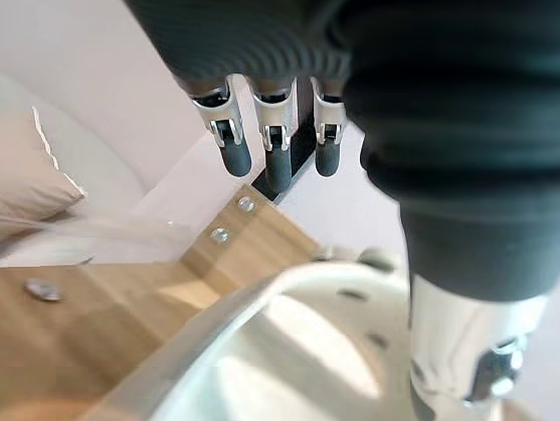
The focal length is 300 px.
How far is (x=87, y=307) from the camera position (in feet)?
0.340

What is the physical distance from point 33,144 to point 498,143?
82.5cm

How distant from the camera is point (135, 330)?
0.111 metres

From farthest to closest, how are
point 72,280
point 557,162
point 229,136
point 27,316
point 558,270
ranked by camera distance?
point 229,136, point 72,280, point 27,316, point 558,270, point 557,162

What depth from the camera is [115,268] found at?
0.134 meters

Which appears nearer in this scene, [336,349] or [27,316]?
[27,316]

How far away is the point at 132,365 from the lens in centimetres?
9.6

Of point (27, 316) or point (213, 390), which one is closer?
point (27, 316)

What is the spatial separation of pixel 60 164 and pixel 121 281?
31.24 inches

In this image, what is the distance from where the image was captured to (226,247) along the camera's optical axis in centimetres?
17.4

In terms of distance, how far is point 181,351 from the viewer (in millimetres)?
116

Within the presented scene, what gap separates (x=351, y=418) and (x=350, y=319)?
45 mm

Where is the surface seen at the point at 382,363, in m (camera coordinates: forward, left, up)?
(0.126, -0.044, -0.065)

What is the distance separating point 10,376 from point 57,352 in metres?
0.015

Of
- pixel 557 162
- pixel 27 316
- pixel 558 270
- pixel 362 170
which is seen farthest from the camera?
pixel 362 170

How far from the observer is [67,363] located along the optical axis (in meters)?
0.081

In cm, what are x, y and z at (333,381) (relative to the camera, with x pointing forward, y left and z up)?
(12.3, -2.2, -7.1)

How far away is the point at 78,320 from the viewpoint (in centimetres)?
9.6

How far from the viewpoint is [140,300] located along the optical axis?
12.7 centimetres

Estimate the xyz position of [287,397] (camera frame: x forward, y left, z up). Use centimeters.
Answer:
(12.0, -0.3, -7.6)

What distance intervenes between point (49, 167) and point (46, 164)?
0.40 inches

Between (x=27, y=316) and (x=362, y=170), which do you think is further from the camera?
(x=362, y=170)

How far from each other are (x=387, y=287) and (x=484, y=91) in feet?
0.407
